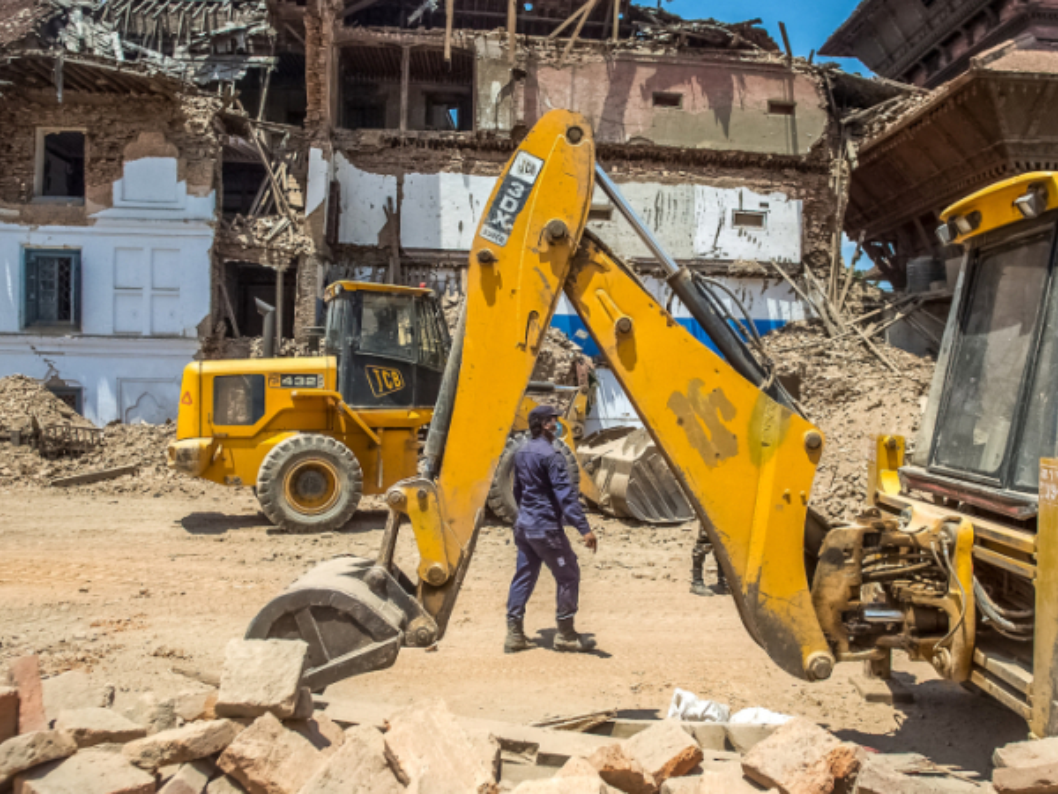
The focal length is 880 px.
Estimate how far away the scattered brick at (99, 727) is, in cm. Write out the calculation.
Edges: (56, 730), (134, 722)
True size ≈ 29.5 cm
Size in pixels = √((134 - 56)² + (730 - 722)²) = 78 px
Distance from the camera = focal length × true size / size in pixels = 880 × 29.5 / 78 = 332.8 cm
